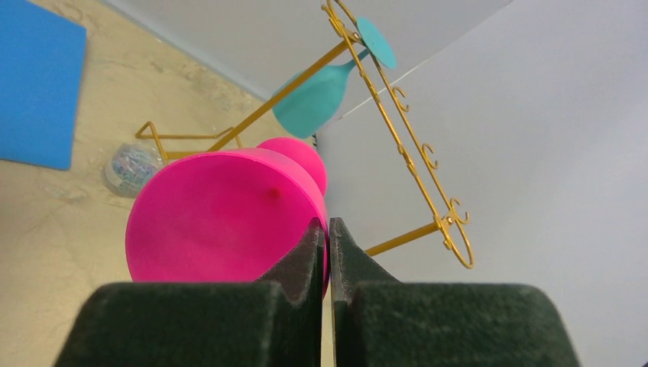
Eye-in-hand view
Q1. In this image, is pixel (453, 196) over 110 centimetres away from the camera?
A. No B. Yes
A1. A. No

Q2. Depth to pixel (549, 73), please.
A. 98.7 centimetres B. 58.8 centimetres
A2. B. 58.8 centimetres

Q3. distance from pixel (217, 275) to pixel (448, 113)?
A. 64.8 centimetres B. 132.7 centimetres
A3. A. 64.8 centimetres

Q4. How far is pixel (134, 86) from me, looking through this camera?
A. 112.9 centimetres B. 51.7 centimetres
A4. B. 51.7 centimetres

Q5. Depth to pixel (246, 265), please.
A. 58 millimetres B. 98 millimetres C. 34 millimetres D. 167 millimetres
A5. D. 167 millimetres

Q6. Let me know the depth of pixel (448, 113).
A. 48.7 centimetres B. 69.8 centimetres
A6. B. 69.8 centimetres

